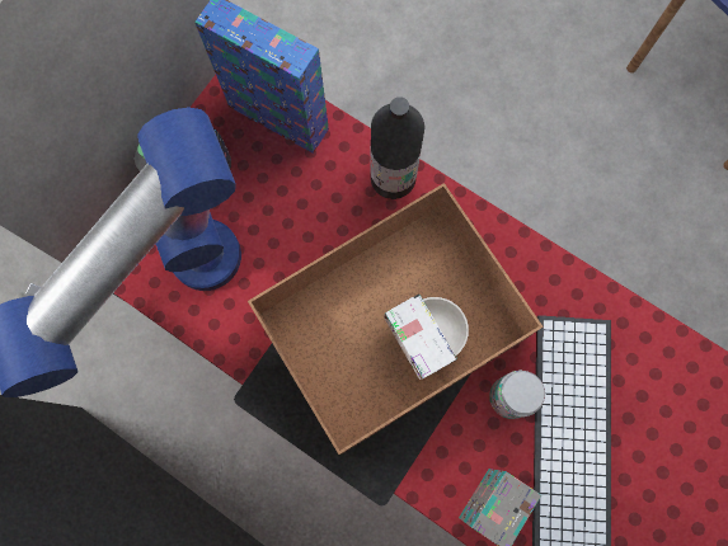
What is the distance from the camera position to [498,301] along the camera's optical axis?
55.31 inches

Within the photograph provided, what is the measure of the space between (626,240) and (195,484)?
1.32 metres

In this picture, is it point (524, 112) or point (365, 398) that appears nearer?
point (365, 398)

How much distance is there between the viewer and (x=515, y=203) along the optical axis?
2.10m

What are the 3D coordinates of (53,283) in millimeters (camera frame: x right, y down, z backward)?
(-416, 15, -1001)

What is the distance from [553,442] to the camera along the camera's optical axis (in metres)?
1.33

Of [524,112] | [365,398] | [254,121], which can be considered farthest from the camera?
[524,112]

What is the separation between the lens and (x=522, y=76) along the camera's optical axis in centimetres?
219.0

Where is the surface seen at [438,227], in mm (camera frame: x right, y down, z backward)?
(142, -85, -1438)

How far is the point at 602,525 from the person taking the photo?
130.1cm

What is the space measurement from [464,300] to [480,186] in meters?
0.78

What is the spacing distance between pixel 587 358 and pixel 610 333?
0.07 metres

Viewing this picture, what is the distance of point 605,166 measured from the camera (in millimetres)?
2125

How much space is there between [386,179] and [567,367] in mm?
464

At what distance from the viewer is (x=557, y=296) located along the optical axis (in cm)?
141.0

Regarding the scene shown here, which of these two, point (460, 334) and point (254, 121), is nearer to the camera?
point (460, 334)

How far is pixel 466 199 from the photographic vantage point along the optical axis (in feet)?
4.77
